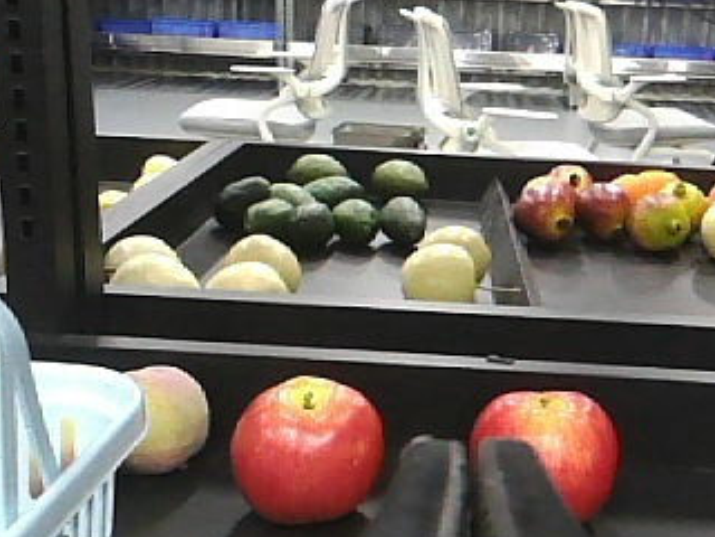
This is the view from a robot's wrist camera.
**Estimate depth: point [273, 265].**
107.9 centimetres

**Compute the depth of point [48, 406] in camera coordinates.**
57.8 centimetres

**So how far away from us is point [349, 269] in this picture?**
126.2 centimetres

